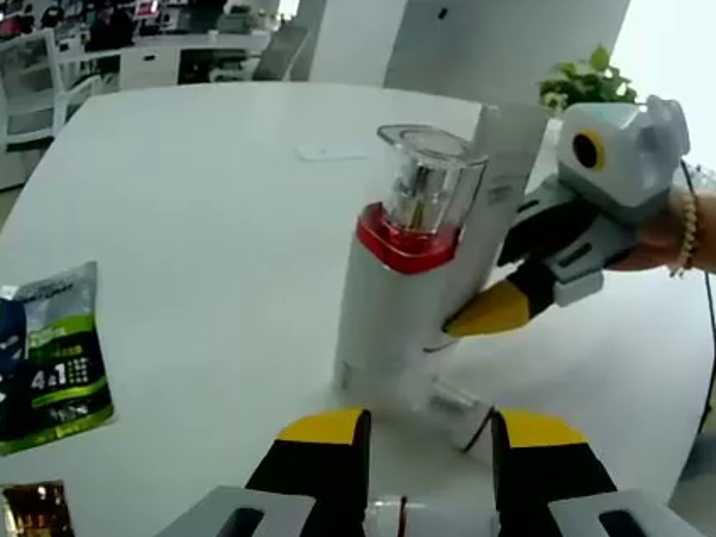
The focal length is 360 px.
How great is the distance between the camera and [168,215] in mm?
340

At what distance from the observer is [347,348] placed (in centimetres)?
18.5

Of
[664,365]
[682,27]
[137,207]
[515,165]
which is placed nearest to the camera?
[515,165]

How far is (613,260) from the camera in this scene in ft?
0.578

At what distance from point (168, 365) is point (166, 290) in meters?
0.073

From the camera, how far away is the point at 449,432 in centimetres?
20.4

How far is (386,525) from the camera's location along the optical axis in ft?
0.440

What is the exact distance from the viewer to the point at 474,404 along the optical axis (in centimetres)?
19.6

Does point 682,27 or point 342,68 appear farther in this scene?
point 342,68

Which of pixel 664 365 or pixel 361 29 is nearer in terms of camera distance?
pixel 664 365

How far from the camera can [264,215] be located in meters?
0.369

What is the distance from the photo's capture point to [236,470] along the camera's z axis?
16.8cm

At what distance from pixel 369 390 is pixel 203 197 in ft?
0.986

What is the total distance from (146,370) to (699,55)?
279.6 centimetres

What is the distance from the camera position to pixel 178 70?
1.775 meters

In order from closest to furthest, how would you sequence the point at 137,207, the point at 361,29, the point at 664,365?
the point at 664,365 < the point at 137,207 < the point at 361,29

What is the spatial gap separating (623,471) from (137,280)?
404 millimetres

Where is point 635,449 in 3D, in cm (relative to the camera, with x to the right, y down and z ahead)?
(20.1, 14.6, 18.7)

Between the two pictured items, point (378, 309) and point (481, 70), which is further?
point (481, 70)

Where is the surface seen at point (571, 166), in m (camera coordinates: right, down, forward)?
(0.137, -0.067, 0.197)

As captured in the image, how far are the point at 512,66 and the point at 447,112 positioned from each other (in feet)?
6.549

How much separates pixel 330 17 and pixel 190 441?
9.581 ft

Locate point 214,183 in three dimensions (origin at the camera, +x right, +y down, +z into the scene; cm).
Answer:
(-18.0, -9.9, 40.8)
